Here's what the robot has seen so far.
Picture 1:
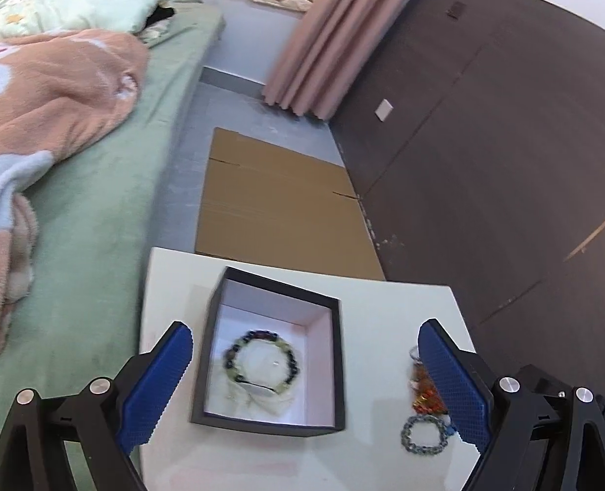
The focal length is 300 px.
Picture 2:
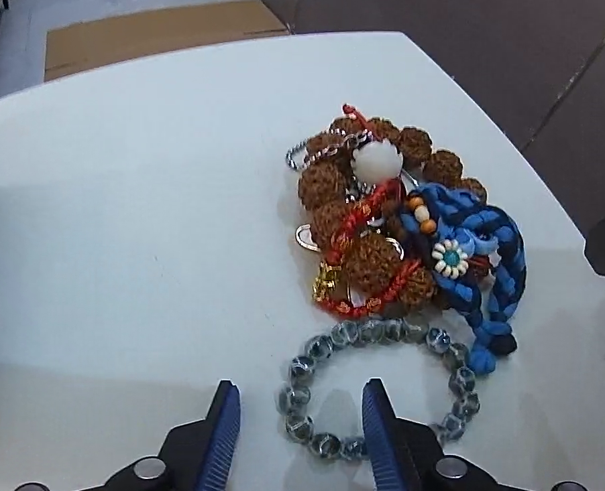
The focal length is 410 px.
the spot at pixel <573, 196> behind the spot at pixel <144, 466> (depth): 44 centimetres.
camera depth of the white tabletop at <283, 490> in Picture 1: 19 centimetres.
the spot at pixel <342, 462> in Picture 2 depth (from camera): 12 centimetres.
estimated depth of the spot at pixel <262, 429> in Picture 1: 18 centimetres.
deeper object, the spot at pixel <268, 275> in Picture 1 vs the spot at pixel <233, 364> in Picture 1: The spot at pixel <268, 275> in Picture 1.
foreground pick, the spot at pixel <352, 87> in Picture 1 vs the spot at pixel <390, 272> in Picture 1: The spot at pixel <390, 272> in Picture 1.
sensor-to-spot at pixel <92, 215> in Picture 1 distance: 26 centimetres.
